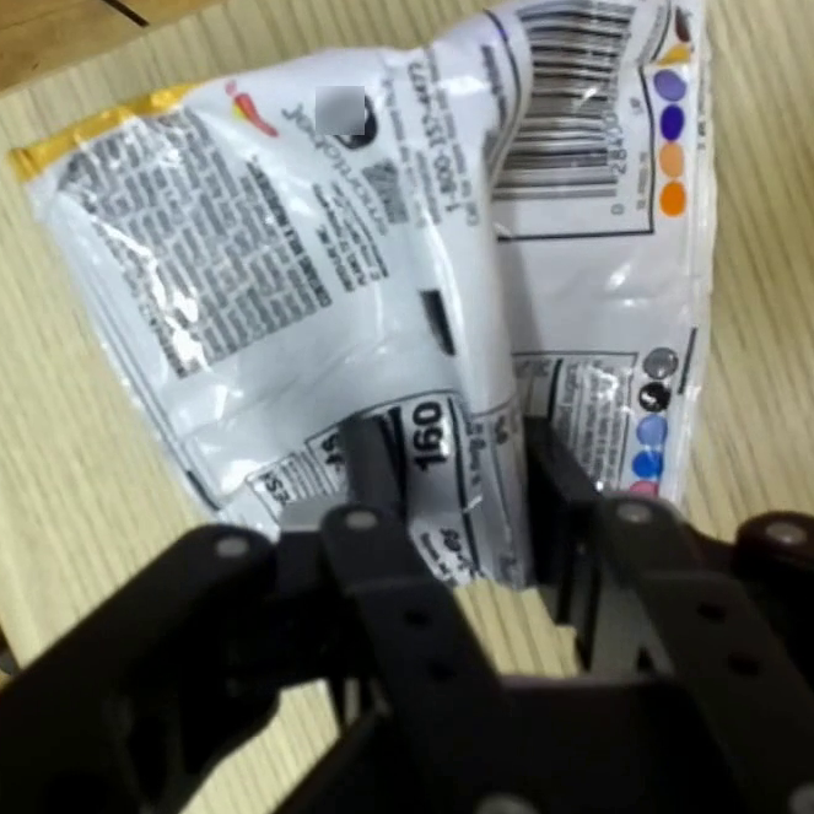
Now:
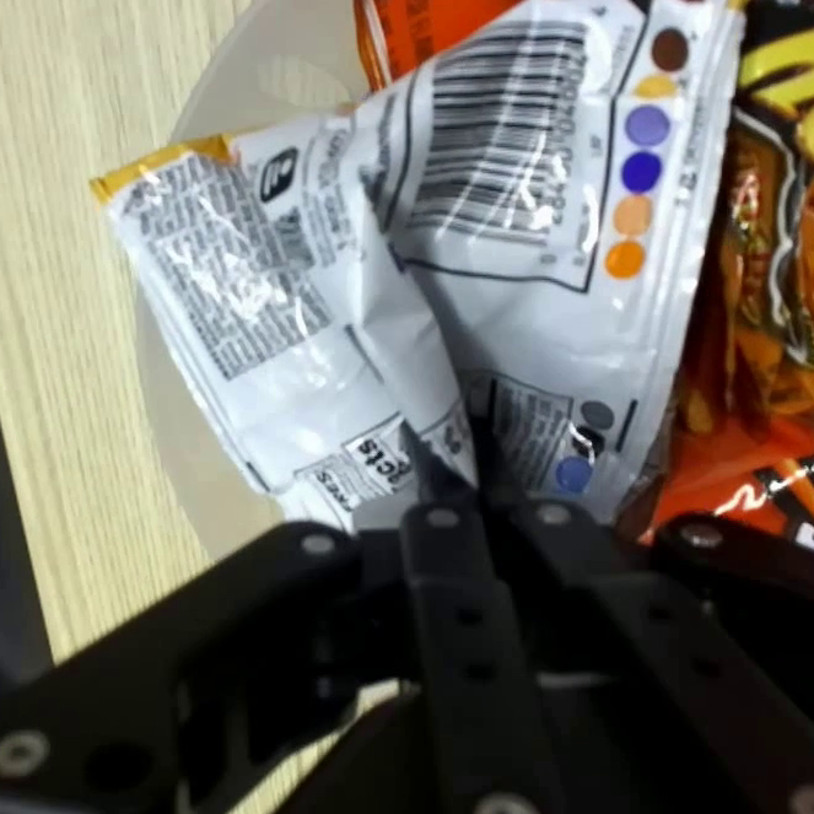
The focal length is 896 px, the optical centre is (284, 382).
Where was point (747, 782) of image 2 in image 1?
on the gripper
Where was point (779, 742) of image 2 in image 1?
on the gripper
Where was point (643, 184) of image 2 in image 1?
moved
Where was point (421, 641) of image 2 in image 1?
on the gripper
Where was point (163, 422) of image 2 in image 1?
out of view
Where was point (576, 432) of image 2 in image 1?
moved
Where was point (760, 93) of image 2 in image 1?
out of view
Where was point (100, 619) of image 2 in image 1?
out of view
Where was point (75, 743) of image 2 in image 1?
on the gripper
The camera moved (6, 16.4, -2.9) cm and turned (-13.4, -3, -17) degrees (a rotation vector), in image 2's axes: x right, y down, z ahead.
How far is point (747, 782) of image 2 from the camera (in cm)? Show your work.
Match in image 1: it moves with the camera, so can't triangulate
Estimated depth ≈ 7.1 cm
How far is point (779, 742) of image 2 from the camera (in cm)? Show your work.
Match in image 1: it moves with the camera, so can't triangulate
Estimated depth ≈ 7.6 cm
